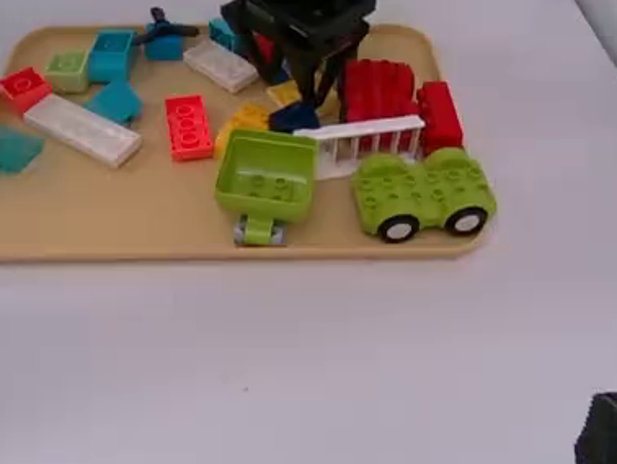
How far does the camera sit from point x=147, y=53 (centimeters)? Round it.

57

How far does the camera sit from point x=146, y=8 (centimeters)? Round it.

63

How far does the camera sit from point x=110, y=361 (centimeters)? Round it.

39

